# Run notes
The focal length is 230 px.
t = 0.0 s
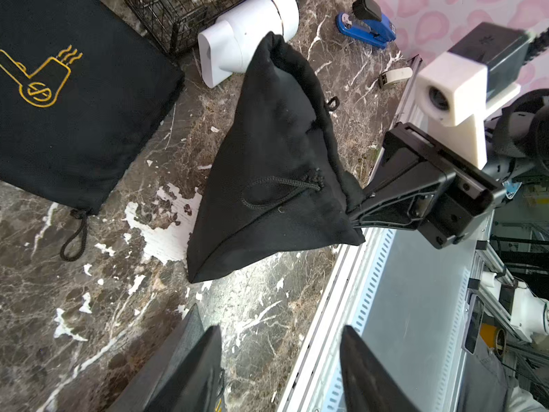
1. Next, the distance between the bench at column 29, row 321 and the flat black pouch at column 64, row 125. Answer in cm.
18.9
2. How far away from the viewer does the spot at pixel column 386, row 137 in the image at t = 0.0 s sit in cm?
22.3
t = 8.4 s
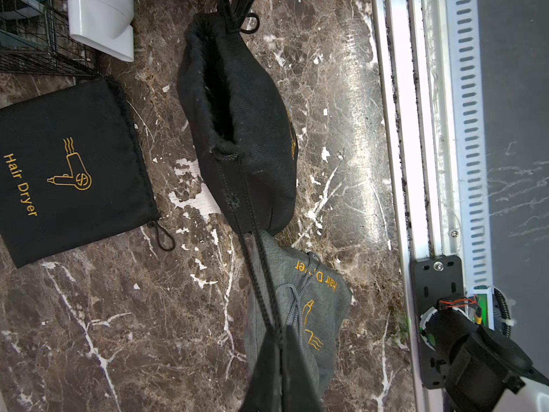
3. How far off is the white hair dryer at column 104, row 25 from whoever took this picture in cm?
27.9
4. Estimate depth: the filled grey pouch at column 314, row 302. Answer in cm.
30.7
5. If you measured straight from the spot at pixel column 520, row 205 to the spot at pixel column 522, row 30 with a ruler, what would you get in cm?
21.9
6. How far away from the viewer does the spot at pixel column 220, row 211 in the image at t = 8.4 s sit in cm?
35.0
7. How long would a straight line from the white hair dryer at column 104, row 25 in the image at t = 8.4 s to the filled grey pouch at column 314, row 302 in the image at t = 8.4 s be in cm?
41.4
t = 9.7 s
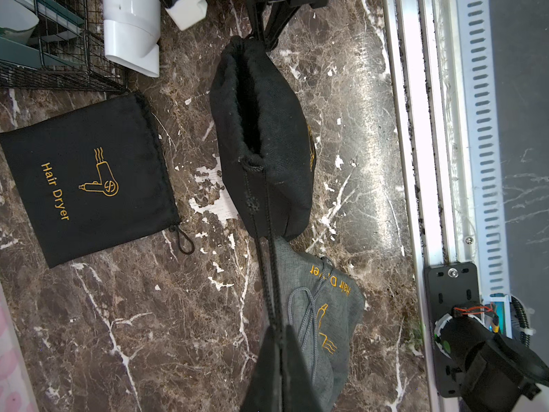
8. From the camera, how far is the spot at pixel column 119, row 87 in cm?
34.4
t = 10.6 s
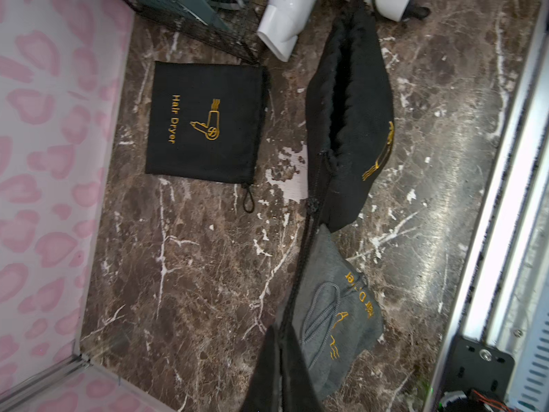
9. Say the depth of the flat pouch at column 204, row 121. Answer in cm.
45.2
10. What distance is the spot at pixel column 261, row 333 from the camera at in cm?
42.3
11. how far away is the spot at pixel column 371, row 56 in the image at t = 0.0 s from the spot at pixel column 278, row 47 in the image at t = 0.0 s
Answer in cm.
45.2
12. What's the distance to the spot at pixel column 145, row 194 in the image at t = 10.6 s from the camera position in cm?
50.0
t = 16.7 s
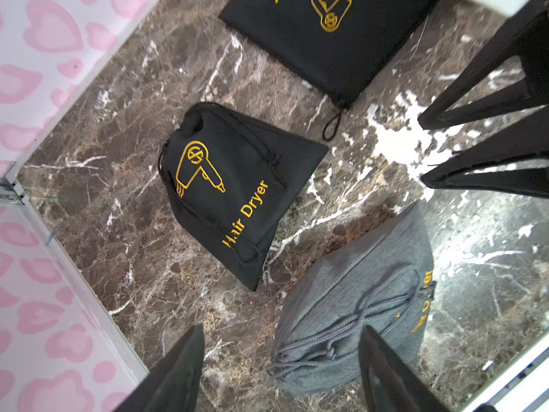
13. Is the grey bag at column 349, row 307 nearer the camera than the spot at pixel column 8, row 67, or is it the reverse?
grey bag at column 349, row 307
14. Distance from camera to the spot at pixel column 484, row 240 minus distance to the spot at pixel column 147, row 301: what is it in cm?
-7.8
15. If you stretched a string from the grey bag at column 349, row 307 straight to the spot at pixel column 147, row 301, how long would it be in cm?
30.9
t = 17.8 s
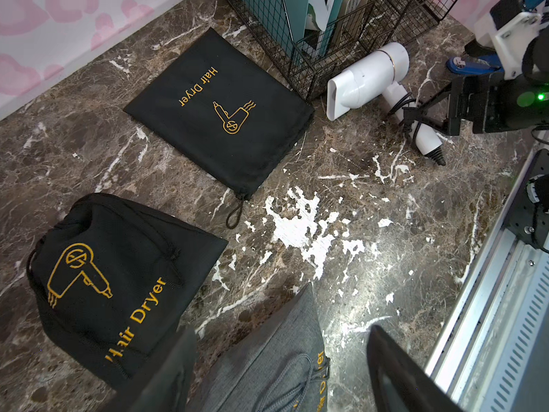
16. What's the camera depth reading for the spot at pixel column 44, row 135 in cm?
35.9
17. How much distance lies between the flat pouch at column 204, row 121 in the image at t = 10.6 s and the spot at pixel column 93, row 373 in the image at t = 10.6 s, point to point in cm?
64.0
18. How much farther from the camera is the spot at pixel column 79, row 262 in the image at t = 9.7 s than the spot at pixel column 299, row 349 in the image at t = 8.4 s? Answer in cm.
32.6
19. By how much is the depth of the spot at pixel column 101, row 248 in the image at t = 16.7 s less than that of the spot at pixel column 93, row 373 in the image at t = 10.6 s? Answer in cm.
20.1
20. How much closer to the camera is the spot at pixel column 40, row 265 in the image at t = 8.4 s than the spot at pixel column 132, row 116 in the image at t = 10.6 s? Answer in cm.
13.3
